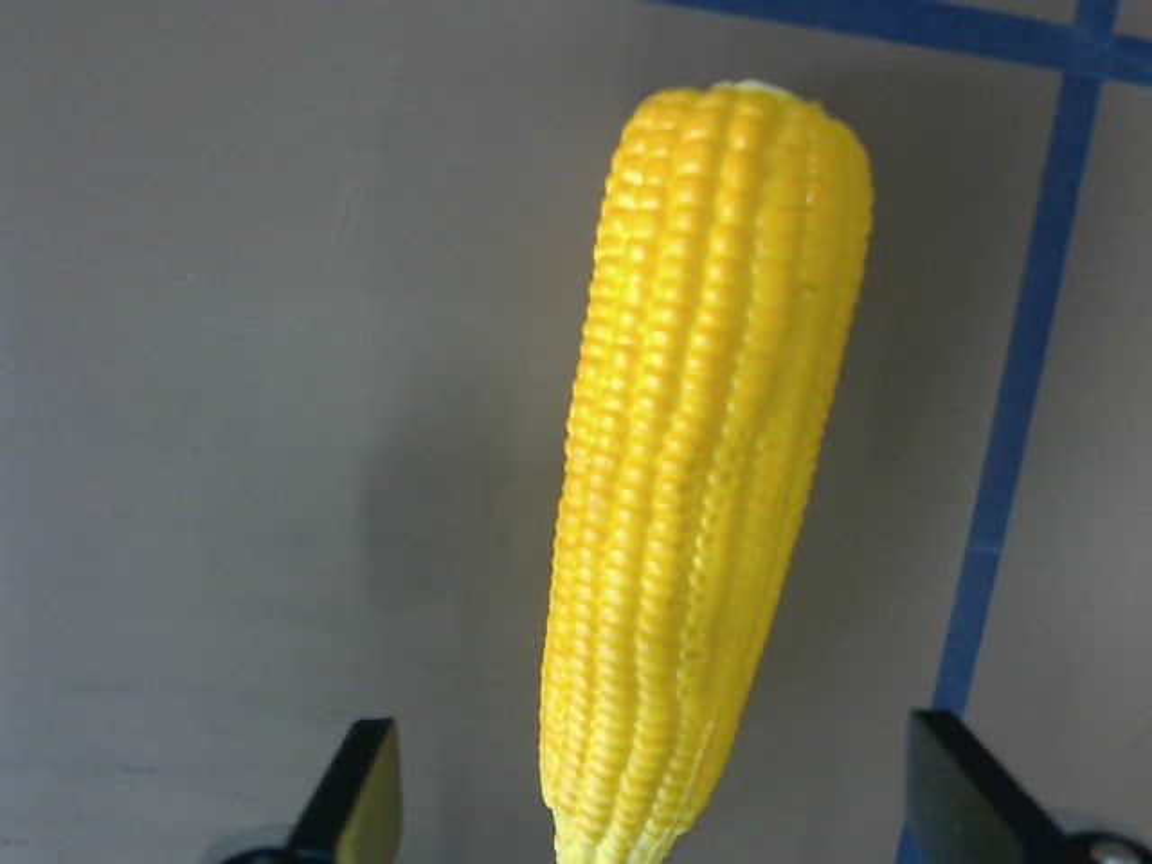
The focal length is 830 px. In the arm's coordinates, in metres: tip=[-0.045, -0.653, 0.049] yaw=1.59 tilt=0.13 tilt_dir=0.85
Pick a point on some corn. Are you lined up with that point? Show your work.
Corn: pixel (738, 202)
Spot straight below the gripper: (644, 732)
Gap right in the image ~ 0.015 m
Gap up in the image ~ 0.098 m
Image right, in the arm's axes = (cos(yaw), sin(yaw)) = (cos(1.59), sin(1.59)) = (-0.019, 1.000)
Image up, in the arm's axes = (-sin(yaw), cos(yaw)) = (-1.000, -0.019)
Move = gap right * image right + gap up * image up = 0.015 * (-0.019, 1.000) + 0.098 * (-1.000, -0.019) = (-0.098, 0.013) m
Target = tip + move = (-0.045, -0.653) + (-0.098, 0.013) = (-0.143, -0.640) m
Length of the move = sqrt((-0.098)**2 + 0.013**2) = 0.099 m
Lined up (within 0.02 m)? 0.099 >= 0.02, so no
